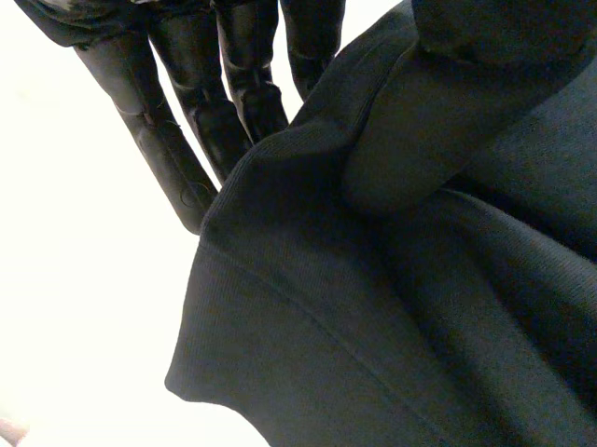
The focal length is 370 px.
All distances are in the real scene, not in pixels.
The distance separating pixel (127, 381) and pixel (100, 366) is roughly 6.3 cm.
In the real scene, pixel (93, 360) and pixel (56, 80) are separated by 41.5 cm, point to point.
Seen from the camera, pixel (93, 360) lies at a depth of 56.5 cm.
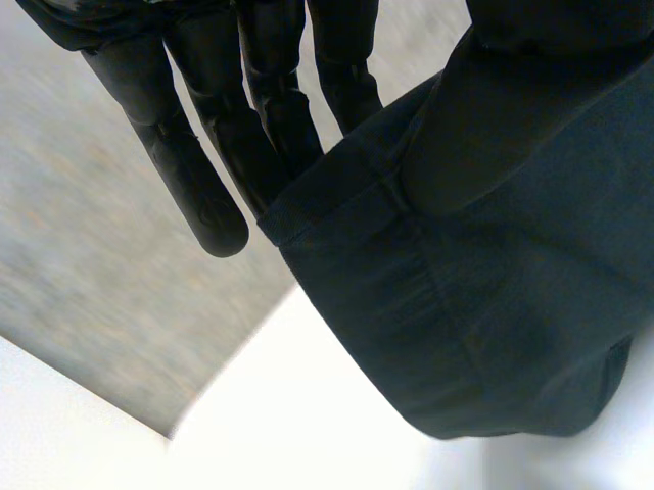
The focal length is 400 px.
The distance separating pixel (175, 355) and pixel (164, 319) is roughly 7.4 cm.
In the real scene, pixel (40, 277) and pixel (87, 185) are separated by 16.9 cm, point to point.
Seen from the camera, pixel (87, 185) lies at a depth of 65.6 cm.
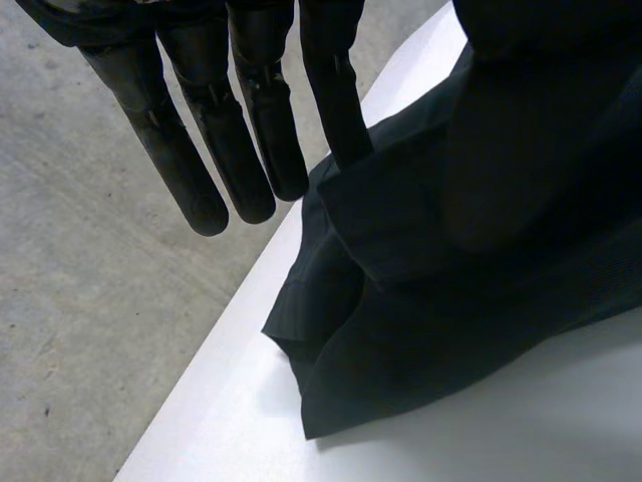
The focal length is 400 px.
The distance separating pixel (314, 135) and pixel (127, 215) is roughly 33.3 cm.
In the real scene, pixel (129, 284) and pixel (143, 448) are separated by 18.6 cm, point to point.
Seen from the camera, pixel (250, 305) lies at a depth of 47.8 cm.
